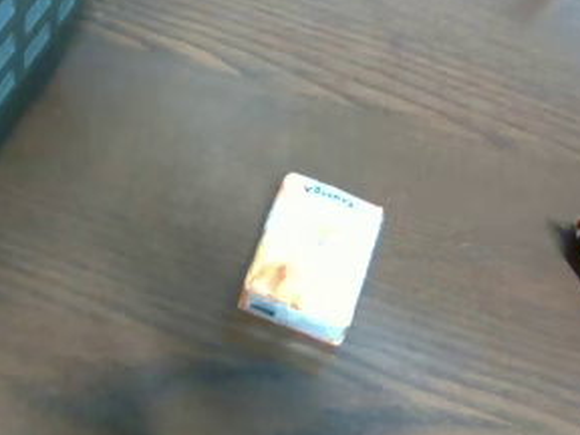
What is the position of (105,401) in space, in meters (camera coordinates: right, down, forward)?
(-0.079, 0.079, 0.276)

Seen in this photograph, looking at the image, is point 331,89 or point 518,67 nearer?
point 331,89

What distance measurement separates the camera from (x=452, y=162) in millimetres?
397

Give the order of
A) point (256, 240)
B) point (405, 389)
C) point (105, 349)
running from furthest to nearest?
point (256, 240), point (405, 389), point (105, 349)

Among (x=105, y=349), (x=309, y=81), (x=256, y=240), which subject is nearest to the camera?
(x=105, y=349)

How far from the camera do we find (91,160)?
0.340 metres

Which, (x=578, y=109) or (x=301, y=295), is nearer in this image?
(x=301, y=295)

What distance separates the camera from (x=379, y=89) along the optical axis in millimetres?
416

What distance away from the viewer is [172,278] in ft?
1.030

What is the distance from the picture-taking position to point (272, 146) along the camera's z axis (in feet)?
1.222

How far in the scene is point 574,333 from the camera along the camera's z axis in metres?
0.351

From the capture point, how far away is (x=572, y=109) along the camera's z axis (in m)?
0.446

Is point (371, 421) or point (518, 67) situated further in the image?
point (518, 67)

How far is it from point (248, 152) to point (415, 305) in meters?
0.123

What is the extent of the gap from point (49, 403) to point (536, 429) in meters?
0.226

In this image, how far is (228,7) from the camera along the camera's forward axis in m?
0.426

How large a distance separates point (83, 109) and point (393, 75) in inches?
7.72

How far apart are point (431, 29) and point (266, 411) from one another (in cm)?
29.6

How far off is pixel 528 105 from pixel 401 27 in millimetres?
100

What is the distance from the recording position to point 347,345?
12.48 inches

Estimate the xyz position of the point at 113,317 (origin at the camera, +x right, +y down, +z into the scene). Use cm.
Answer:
(-8.1, 4.6, 29.7)

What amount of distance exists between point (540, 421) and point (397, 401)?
73 millimetres

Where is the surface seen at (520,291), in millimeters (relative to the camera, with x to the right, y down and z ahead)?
(124, 40, 358)
